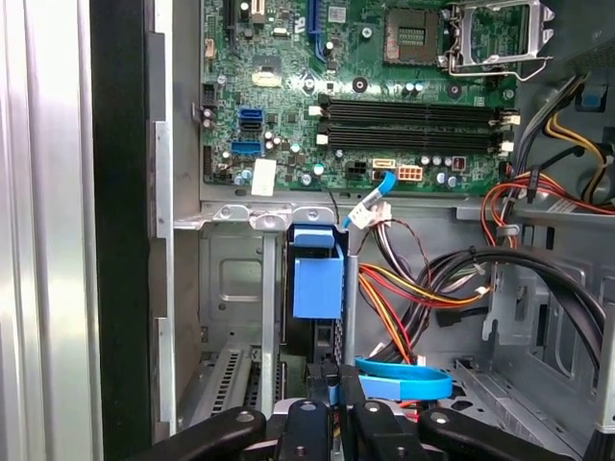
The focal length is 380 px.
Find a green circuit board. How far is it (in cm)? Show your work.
Position in the image: (259, 64)
Endpoints: (203, 97), (513, 97)
Size in the image = 513 - 203 = 310 px
Physical size ≈ 24.1 cm
Distance from the camera = focal length · physical size / size in the image = 380 · 24.1 / 310 = 29.5 cm
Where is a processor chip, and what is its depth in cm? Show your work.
Position in the image: (413, 29)
Endpoints: (385, 35), (437, 38)
Size in the image = √((437 - 385)² + (38 - 35)²) = 52 px
Physical size ≈ 4.0 cm
Distance from the camera = focal length · physical size / size in the image = 380 · 4.0 / 52 = 29.2 cm
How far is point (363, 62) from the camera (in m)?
0.290
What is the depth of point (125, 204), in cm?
13.9
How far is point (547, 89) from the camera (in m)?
0.308
